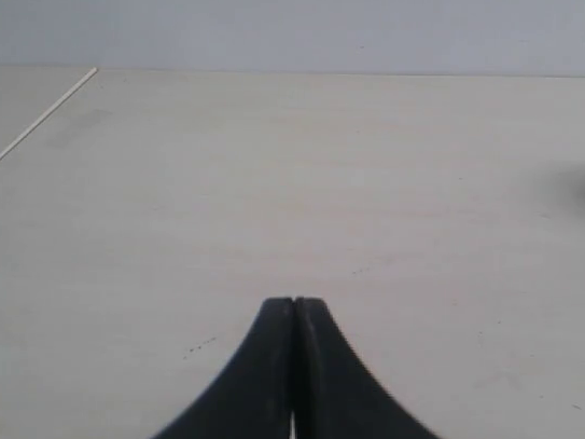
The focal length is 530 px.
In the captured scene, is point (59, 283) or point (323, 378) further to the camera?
point (59, 283)

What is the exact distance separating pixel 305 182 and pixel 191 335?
0.606 ft

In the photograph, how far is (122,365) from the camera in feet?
1.07

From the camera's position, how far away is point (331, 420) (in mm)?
73

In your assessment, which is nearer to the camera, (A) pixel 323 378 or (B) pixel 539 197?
(A) pixel 323 378

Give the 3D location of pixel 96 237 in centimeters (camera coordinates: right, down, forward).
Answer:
(-15.5, 1.4, 42.3)

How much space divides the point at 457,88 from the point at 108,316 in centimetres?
45.7

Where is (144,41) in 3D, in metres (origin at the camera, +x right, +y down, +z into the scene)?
(-0.182, -0.219, 0.648)

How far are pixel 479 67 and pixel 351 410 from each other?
2.038 feet

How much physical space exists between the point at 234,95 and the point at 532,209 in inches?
13.92

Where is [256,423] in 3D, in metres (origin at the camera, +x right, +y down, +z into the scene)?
(-0.005, 0.027, 0.071)

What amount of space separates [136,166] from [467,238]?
0.30 metres

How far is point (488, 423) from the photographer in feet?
0.95

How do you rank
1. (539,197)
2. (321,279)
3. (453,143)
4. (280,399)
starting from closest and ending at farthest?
(280,399) → (321,279) → (539,197) → (453,143)

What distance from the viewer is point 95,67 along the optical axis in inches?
27.05

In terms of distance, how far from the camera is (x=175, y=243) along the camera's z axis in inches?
16.33

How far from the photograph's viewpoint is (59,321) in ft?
1.17

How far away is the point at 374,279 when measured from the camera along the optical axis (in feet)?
1.23

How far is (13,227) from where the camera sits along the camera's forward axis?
437mm

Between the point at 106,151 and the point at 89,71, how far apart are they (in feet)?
0.70

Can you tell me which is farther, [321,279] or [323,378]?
[321,279]

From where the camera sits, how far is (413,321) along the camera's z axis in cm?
34.5

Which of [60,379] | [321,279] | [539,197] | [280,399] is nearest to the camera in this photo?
[280,399]
